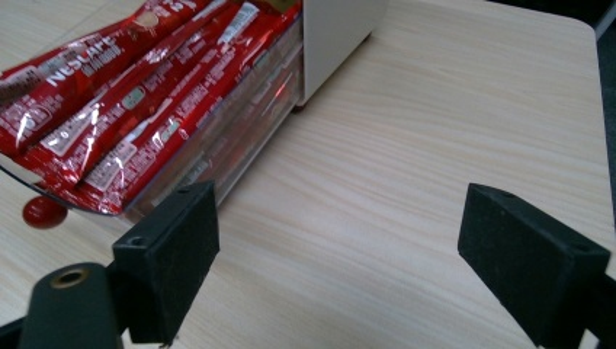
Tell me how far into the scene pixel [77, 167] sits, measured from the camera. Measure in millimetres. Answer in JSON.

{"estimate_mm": 139}

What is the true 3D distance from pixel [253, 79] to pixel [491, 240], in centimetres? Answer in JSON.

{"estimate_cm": 13.2}

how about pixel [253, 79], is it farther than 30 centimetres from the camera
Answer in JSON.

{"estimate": false}

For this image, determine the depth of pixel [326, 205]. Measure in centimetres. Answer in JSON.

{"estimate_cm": 19.8}

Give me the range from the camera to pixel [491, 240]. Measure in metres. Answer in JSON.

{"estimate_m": 0.084}

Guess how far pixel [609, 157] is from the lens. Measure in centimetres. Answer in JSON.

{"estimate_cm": 23.3}

